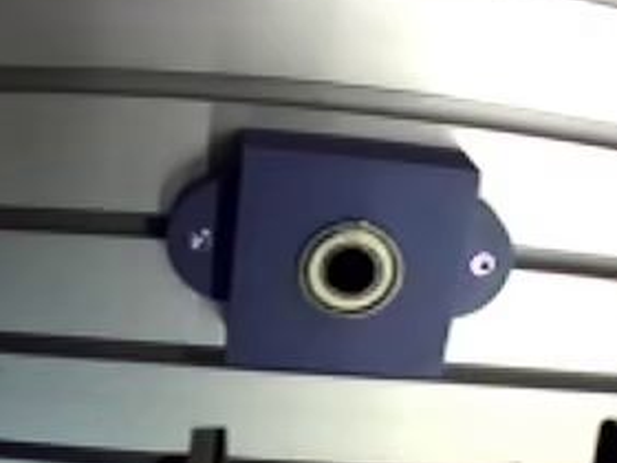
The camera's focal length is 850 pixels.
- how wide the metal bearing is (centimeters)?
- 3 cm
